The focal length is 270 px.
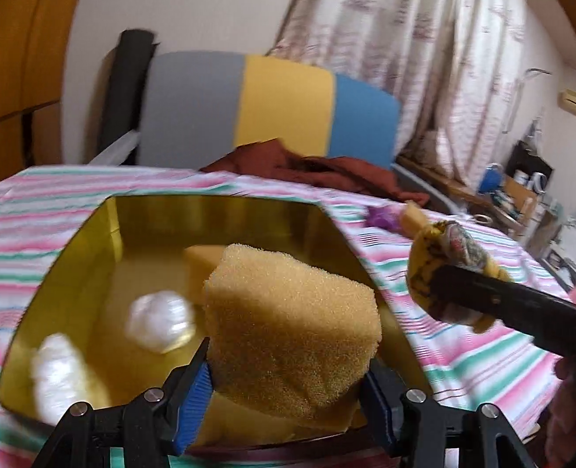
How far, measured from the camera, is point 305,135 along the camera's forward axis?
104.3cm

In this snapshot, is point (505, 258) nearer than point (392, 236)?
No

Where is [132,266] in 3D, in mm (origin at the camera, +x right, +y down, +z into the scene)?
(-164, 30, 250)

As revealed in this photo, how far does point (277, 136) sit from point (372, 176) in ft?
1.456

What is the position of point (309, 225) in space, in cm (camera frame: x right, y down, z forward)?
(2.8, -1.2, 35.0)

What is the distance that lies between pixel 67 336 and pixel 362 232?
419mm

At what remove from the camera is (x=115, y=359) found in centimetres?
15.7

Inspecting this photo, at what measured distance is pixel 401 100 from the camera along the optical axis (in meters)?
1.221

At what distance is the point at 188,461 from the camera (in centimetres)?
10.9

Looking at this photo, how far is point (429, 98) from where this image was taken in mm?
1250

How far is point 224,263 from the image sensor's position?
95 millimetres

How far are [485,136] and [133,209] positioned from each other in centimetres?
205.0

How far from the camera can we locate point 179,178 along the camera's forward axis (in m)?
0.463

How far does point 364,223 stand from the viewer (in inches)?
18.09

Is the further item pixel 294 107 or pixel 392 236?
pixel 294 107

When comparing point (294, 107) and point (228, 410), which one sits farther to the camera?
point (294, 107)

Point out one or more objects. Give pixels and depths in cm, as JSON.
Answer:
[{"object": "gold tray", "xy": [70, 270], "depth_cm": 18.4}, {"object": "sponge block", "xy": [202, 262], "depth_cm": 19.7}, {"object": "white lumps", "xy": [161, 321], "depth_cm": 15.1}]

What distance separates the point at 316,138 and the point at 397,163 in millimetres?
633
